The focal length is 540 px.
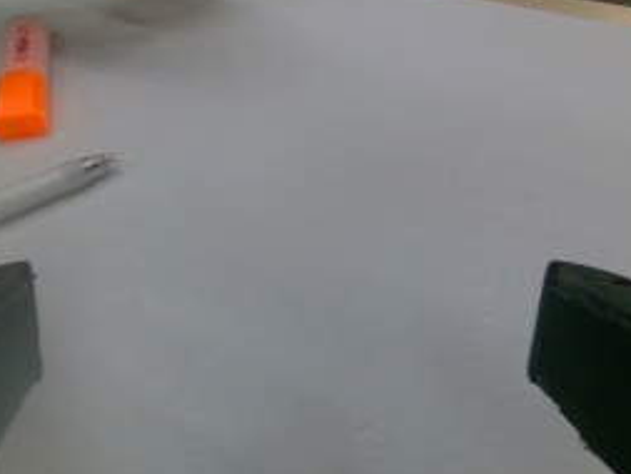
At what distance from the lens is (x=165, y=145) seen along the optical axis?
231 mm

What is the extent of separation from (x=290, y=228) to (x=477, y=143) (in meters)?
0.101

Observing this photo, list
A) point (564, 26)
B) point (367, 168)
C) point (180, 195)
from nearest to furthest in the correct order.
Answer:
1. point (180, 195)
2. point (367, 168)
3. point (564, 26)

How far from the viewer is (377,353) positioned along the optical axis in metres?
0.161

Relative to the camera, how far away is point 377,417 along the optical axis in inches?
5.75

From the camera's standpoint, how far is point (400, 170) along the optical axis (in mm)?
230

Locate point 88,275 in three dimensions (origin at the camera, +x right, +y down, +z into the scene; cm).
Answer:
(-7.6, 1.3, 17.2)

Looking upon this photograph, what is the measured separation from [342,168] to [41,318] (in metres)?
0.130

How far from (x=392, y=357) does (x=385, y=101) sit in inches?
5.92

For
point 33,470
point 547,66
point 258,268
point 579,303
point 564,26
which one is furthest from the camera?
point 564,26

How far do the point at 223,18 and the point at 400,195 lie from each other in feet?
0.638

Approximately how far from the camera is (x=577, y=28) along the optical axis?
0.351 m

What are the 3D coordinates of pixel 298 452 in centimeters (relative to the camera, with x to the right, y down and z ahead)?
(-0.5, 5.4, 13.6)

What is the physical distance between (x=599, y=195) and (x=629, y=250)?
0.031 m

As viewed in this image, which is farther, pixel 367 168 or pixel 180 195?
pixel 367 168

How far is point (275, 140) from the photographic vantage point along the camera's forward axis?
0.240m

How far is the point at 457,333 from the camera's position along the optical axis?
6.71 inches

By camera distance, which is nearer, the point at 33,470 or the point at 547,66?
the point at 33,470

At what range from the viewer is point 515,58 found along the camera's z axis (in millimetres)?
316

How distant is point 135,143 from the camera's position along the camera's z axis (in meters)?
0.231

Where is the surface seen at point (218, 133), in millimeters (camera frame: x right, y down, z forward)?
(-44, -47, 241)

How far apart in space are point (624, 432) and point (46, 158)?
21.7cm
